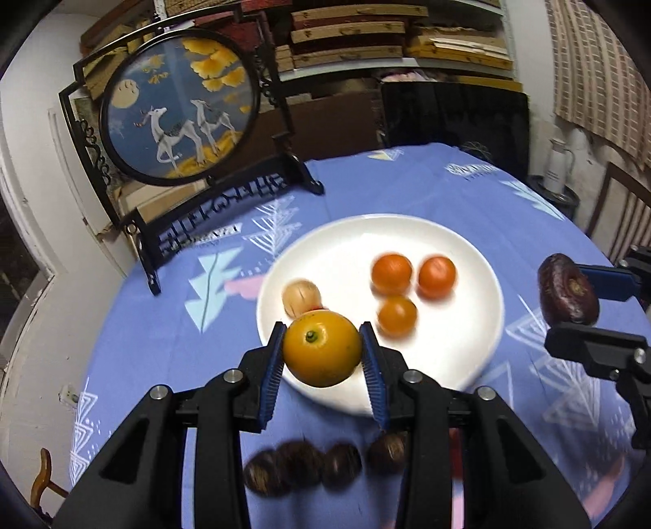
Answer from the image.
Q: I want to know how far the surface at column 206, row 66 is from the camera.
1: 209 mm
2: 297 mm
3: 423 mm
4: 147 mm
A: 2
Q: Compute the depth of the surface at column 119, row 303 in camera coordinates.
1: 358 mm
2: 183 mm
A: 1
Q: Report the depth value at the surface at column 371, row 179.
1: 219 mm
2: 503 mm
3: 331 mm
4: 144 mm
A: 2
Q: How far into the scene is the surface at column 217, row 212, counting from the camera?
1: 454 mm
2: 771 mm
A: 1
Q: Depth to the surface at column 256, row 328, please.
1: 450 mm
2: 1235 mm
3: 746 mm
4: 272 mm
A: 4
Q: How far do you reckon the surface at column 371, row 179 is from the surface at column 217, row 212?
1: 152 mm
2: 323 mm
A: 2
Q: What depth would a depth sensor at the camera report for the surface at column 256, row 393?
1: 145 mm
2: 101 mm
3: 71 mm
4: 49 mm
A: 3
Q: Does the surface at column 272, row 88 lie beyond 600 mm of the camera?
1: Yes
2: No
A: 2
